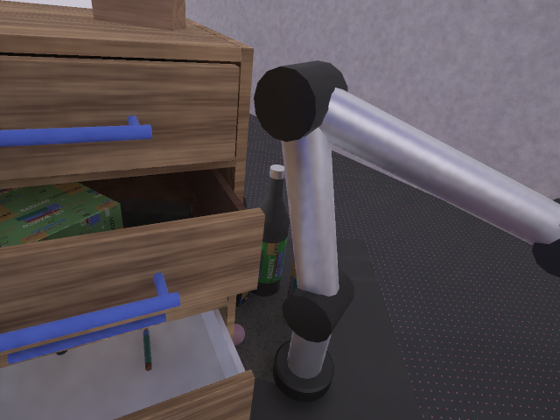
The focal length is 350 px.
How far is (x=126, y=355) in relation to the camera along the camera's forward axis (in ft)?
1.649

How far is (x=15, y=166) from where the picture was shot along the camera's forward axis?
0.274 m

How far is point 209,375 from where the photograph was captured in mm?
491

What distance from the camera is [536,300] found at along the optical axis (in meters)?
2.079

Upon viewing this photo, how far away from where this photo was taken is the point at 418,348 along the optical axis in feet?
5.517

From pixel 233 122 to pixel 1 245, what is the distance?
213 millimetres

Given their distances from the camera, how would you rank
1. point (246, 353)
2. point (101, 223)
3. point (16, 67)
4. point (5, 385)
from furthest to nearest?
point (246, 353)
point (5, 385)
point (101, 223)
point (16, 67)

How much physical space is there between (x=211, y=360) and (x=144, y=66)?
40.5 cm

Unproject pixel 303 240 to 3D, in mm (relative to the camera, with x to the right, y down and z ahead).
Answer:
(31, 40, 473)

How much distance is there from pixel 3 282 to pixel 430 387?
1.683 m

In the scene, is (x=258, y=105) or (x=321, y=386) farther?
(x=321, y=386)

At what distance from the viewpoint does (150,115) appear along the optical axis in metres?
0.299

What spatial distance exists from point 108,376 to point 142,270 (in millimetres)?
288

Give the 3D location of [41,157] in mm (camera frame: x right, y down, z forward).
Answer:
(-189, -41, 279)

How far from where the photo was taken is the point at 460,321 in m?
1.864

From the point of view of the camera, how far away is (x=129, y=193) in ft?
1.563

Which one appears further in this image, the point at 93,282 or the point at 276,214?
the point at 276,214
